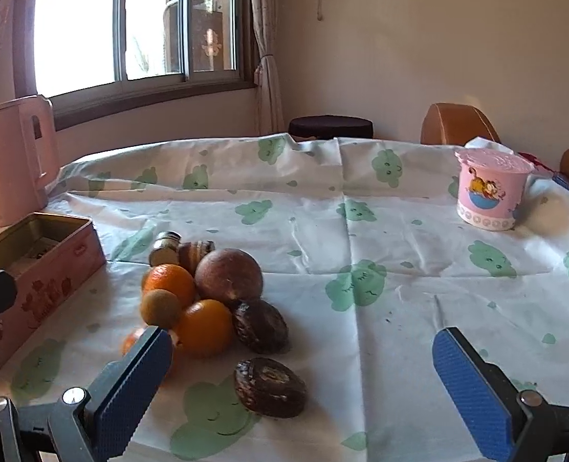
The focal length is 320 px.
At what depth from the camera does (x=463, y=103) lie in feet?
6.454

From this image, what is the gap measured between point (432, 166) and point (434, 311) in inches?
11.14

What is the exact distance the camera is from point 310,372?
17.5 centimetres

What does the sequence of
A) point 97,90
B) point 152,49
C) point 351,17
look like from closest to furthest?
point 97,90 < point 152,49 < point 351,17

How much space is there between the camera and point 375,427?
0.446ft

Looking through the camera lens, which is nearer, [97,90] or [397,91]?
[97,90]

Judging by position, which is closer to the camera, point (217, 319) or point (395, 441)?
point (395, 441)

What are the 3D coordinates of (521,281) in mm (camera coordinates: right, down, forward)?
(225, 47, 234)

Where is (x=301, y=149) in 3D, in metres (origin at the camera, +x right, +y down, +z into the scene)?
(0.024, -0.123, 0.461)

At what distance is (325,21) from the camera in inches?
83.33

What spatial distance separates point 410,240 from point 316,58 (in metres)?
2.436

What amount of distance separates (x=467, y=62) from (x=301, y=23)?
53.78 inches

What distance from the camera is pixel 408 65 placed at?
203.2 cm

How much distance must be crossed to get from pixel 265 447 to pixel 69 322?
0.192 m

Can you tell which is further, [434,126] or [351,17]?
[351,17]

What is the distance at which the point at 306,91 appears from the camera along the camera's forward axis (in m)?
2.431

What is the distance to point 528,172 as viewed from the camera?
0.282 meters

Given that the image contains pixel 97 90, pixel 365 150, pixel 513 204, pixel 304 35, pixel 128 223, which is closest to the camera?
pixel 513 204

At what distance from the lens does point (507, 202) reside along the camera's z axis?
0.990 feet

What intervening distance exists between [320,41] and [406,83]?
30.34 inches

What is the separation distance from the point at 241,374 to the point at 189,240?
0.199 m

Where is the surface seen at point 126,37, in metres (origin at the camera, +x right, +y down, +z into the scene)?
(-0.822, -0.993, 1.236)

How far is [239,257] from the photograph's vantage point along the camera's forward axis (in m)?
0.218
